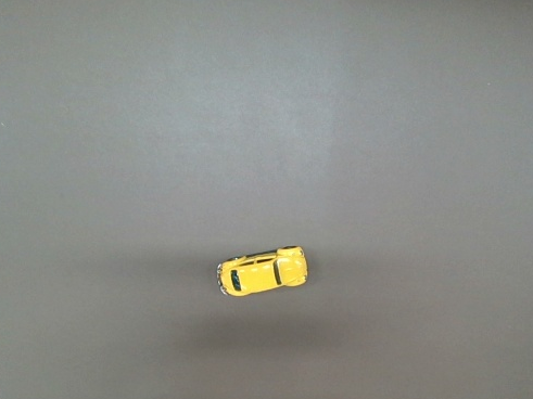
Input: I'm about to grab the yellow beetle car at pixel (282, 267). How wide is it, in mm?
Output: It measures about 46 millimetres.
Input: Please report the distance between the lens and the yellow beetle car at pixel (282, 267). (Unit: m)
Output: 0.493 metres or so.
